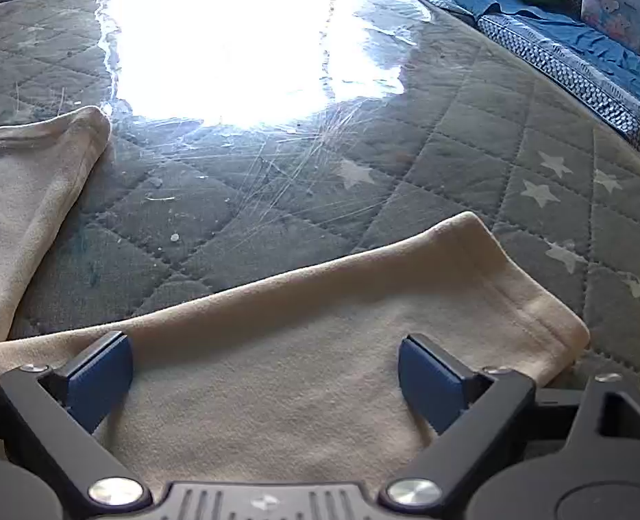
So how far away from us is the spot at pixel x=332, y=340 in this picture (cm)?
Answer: 17.4 cm.
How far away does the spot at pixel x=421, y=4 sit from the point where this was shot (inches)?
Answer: 19.1 in.
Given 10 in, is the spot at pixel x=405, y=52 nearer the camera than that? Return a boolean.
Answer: False
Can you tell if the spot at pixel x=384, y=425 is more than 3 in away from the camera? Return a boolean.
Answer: True
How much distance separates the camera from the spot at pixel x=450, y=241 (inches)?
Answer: 7.9 in.
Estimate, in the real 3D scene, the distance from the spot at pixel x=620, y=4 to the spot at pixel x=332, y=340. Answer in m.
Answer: 1.959 m.
